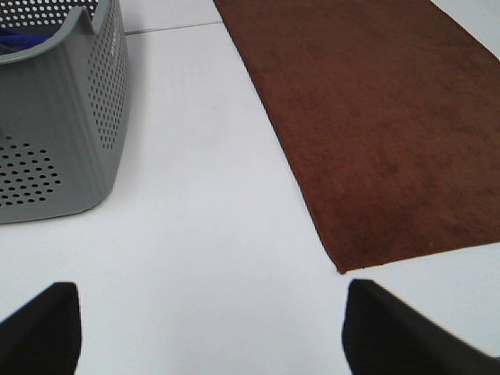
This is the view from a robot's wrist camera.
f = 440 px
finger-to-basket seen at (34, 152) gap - 30 centimetres.
